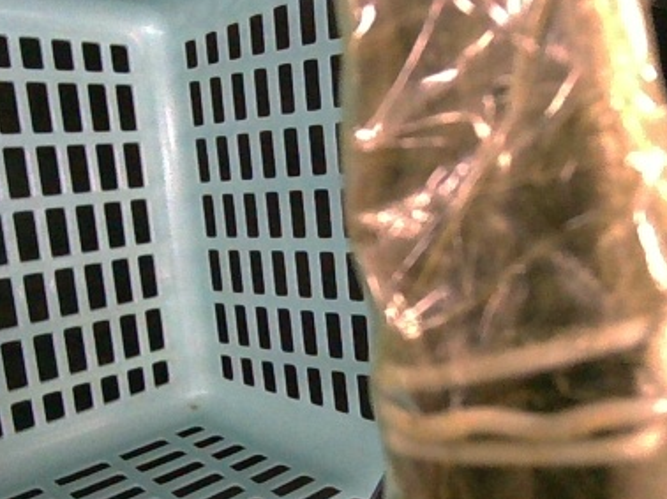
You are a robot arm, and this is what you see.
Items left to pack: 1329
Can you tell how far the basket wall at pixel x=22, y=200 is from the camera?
308 mm

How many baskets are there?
There is one basket.

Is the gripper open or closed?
Can't tell; no gripper is clearly visible.

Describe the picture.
A shiny, crinkled clear plastic package with brownish contents and pale bands across it is seen close up in front of a pale blue plastic basket with rectangular slots.

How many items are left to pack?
There are 1329 items left to pack.

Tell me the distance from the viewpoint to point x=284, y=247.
303 mm

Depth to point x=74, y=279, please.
323 mm

